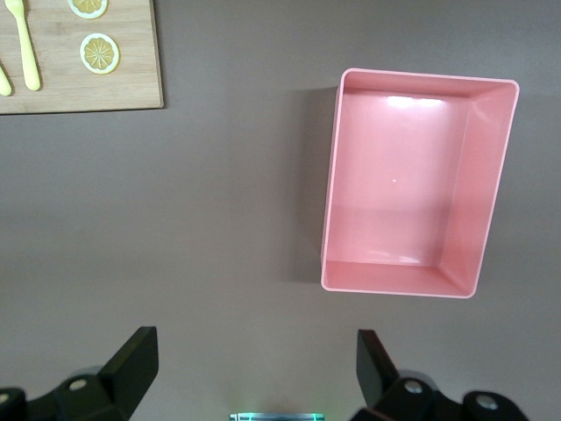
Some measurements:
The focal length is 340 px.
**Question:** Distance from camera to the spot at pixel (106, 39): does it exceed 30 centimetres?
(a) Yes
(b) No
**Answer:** (a) Yes

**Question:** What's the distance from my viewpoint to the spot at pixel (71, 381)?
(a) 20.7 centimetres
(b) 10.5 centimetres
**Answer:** (b) 10.5 centimetres

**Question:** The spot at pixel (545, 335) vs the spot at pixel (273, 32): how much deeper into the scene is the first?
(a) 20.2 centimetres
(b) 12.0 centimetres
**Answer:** (b) 12.0 centimetres

